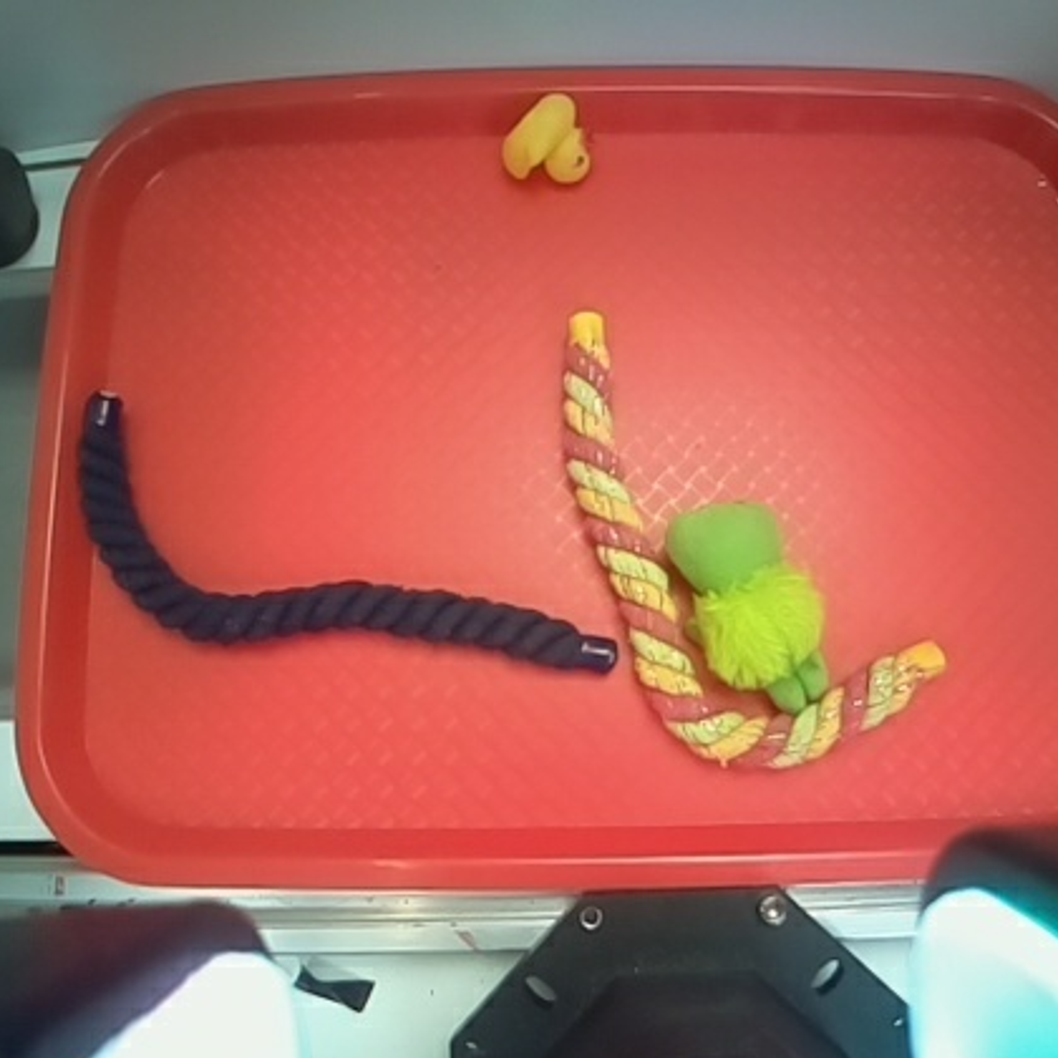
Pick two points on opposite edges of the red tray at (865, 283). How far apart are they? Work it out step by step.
Real size ≈ 29.1 cm
Edge pixels: (605, 74), (605, 885)
Size in pixels = 885 - 74 = 811 px
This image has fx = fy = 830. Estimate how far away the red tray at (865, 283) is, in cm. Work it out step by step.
Distance from the camera = focal length * real size / size in pixels = 830 * 29.1 / 811 = 29.8 cm
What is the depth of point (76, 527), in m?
0.285
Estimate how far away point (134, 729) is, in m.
0.282
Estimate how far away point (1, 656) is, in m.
0.287
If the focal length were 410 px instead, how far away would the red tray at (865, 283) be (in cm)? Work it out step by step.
Distance from the camera = focal length * real size / size in pixels = 410 * 29.1 / 811 = 14.7 cm
